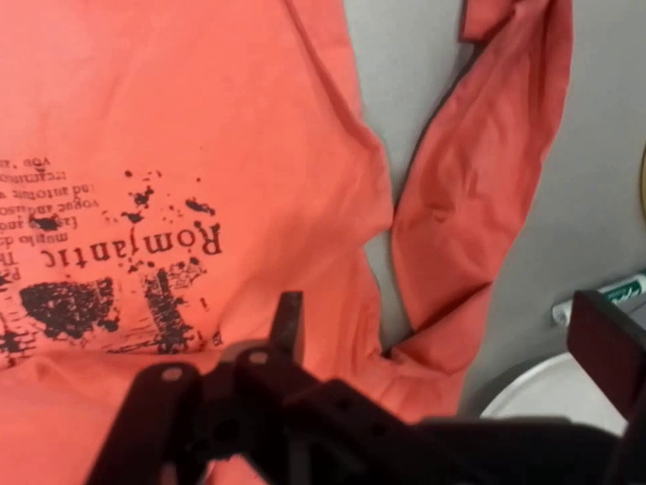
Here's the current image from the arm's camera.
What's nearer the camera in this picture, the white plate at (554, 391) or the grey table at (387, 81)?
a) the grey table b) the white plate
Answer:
a
